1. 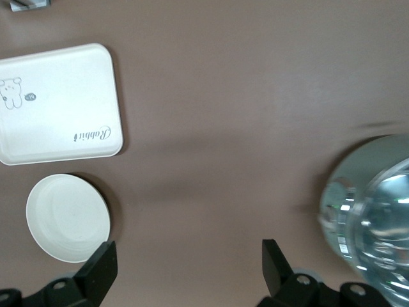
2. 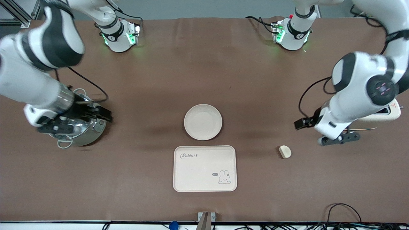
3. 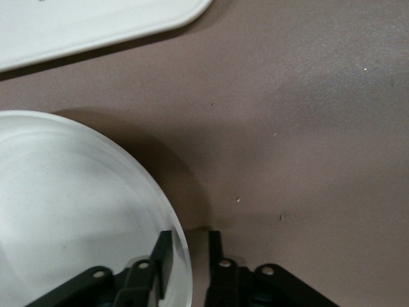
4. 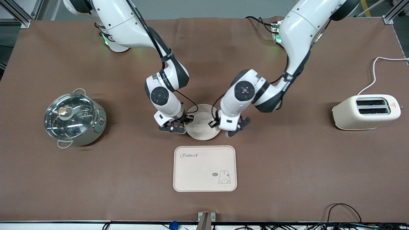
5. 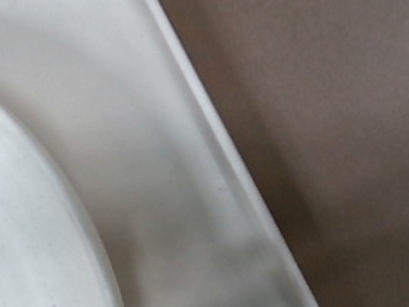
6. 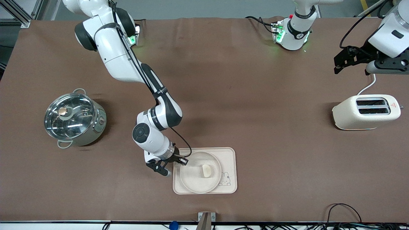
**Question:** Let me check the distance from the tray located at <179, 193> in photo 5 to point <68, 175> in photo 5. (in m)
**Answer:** They're about 0.038 m apart.

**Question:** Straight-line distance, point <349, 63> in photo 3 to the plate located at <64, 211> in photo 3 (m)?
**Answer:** 0.207 m or so.

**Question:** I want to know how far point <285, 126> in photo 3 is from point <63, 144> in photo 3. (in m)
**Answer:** I get 0.142 m.

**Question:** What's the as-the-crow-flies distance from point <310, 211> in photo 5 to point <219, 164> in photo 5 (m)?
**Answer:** Looks like 0.029 m.

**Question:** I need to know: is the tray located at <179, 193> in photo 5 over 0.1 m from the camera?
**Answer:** Yes.

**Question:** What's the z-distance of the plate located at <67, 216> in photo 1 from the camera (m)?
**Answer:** It's about 0.544 m away.

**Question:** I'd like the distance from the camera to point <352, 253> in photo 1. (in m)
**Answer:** Around 0.338 m.

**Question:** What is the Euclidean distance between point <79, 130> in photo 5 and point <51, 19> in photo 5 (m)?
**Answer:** The distance is about 0.036 m.

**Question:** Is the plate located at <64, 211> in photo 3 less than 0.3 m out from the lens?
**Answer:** Yes.

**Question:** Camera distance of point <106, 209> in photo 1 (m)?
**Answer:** Roughly 0.512 m.

